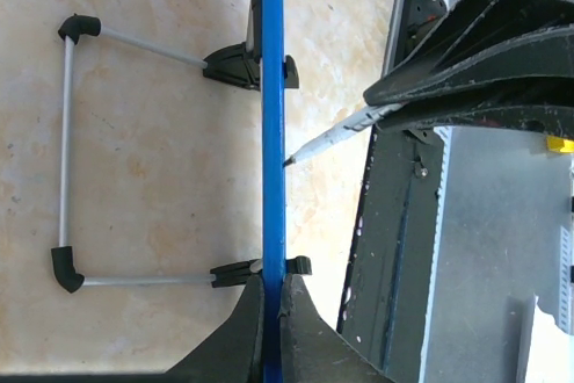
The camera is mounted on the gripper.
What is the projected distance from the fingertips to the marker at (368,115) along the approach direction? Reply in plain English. Moving straight along its axis, the tool tip reaches the level of the marker at (368,115) after 12.9 cm.
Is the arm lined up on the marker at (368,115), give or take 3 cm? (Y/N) N.
